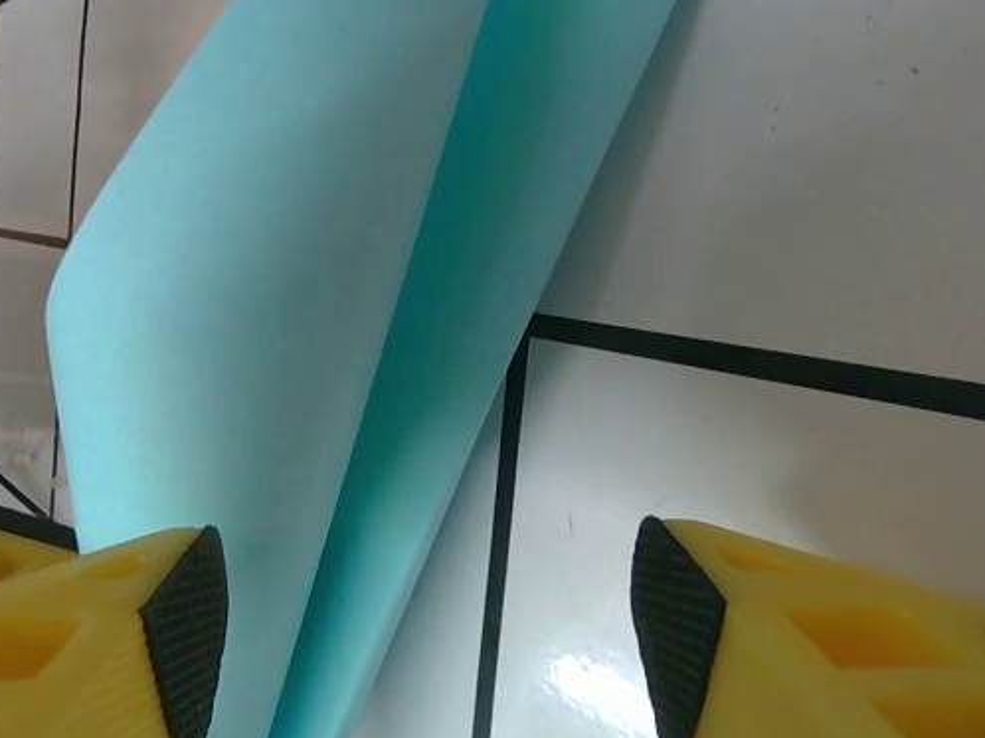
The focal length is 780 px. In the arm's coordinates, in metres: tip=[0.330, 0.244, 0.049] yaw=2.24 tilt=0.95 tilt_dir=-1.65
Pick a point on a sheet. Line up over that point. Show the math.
Sheet: pixel (317, 291)
Spot straight below the gripper: (604, 521)
Gap right in the image ~ -0.022 m
Gap up in the image ~ 0.035 m
Image right, in the arm's axes = (cos(yaw), sin(yaw)) = (cos(2.24), sin(2.24)) = (-0.620, 0.784)
Image up, in the arm's axes = (-sin(yaw), cos(yaw)) = (-0.784, -0.620)
Move = gap right * image right + gap up * image up = -0.022 * (-0.620, 0.784) + 0.035 * (-0.784, -0.620) = (-0.014, -0.039) m
Target = tip + move = (0.330, 0.244) + (-0.014, -0.039) = (0.316, 0.205) m
Length of the move = sqrt((-0.014)**2 + (-0.039)**2) = 0.041 m
Lined up already (within 0.02 m)? 0.041 >= 0.02, so no
